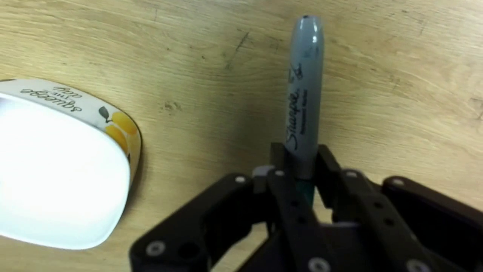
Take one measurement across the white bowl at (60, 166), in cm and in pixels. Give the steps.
Physical span ≈ 18.1 cm
Edge pixels: (70, 87), (70, 249)
Span in the image = 249 − 87 = 162 px
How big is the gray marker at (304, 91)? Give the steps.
Physical span ≈ 8.5 cm
Edge pixels: (299, 178), (309, 15)
Span in the image = √((309 − 299)² + (178 − 15)²) = 163 px
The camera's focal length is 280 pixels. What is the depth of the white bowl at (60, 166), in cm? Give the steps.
Depth = focal length × physical span / span in the image = 280 × 18.1 / 162 = 31.3 cm
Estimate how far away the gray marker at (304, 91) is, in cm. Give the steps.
Depth = focal length × physical span / span in the image = 280 × 8.5 / 163 = 14.6 cm
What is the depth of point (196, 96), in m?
0.305
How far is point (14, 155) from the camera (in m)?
0.327
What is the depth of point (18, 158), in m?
0.330
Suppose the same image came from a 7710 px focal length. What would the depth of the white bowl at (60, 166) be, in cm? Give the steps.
Depth = focal length × physical span / span in the image = 7710 × 18.1 / 162 = 861.4 cm
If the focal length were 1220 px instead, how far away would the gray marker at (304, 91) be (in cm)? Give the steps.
Depth = focal length × physical span / span in the image = 1220 × 8.5 / 163 = 63.6 cm
